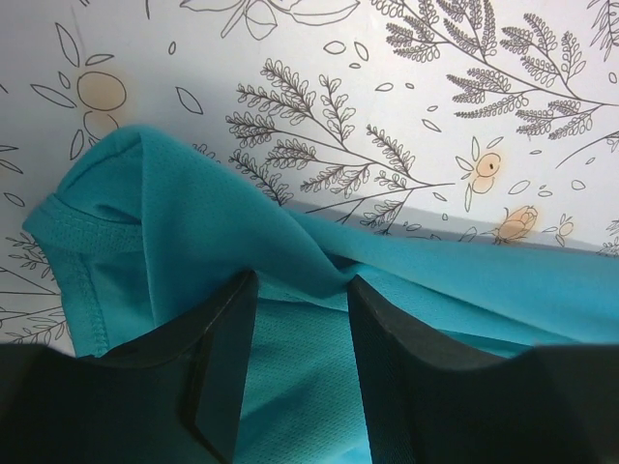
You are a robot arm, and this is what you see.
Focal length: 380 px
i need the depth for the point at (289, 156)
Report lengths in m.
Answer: 0.130 meters
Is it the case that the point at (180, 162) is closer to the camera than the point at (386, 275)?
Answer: Yes
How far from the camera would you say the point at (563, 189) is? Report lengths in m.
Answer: 0.165 meters
